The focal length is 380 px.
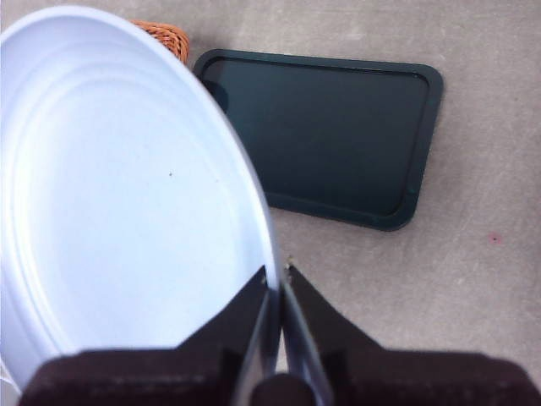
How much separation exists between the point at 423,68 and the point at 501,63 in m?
0.07

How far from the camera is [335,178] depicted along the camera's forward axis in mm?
364

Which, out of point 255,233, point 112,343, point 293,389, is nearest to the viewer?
point 293,389

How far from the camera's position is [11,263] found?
204 mm

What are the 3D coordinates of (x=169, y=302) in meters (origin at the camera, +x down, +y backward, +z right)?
(0.046, -0.174, -0.049)

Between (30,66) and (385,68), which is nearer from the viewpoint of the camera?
(30,66)

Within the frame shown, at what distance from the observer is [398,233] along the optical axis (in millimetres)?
336

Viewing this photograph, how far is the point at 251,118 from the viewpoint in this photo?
1.343 ft

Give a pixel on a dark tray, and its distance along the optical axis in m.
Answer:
[330, 134], 0.378 m

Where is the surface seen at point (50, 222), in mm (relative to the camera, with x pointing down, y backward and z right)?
(10, -197, -117)

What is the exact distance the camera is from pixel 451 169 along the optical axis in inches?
13.35

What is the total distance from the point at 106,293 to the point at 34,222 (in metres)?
0.06

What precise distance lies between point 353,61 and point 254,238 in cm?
30.7

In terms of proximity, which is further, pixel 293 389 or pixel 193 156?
pixel 193 156

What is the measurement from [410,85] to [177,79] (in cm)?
29.2

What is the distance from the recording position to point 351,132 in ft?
1.22

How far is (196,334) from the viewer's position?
8.5cm

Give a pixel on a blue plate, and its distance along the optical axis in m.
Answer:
(118,185), 0.174 m

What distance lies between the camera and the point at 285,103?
1.320 ft
